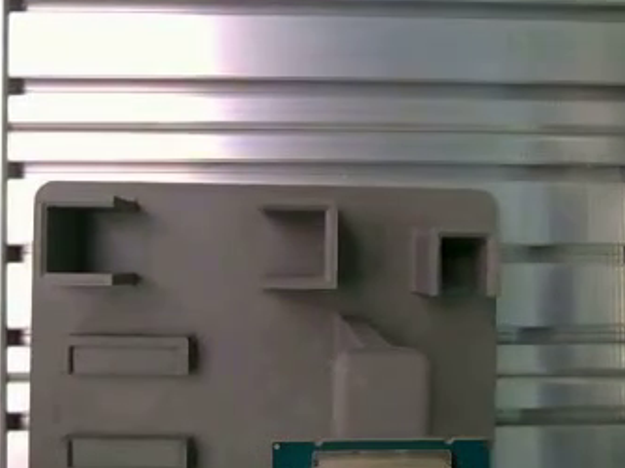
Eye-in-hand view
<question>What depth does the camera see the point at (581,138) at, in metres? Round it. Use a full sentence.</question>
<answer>The camera is separated from the point at (581,138) by 0.36 metres.</answer>
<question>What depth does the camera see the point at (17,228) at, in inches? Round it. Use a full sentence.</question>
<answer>Along the camera's viewing axis, the point at (17,228) is 14 inches out.</answer>
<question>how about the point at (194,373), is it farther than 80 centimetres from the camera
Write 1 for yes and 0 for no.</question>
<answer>0</answer>
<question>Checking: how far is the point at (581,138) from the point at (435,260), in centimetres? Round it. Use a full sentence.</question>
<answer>A straight line from the point at (581,138) to the point at (435,260) would be 11 centimetres long.</answer>
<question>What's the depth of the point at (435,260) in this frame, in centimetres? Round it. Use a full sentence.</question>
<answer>The point at (435,260) lies at roughly 31 centimetres from the camera.</answer>
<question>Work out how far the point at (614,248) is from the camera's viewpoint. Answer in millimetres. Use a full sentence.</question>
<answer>The point at (614,248) has a depth from the camera of 359 millimetres.</answer>
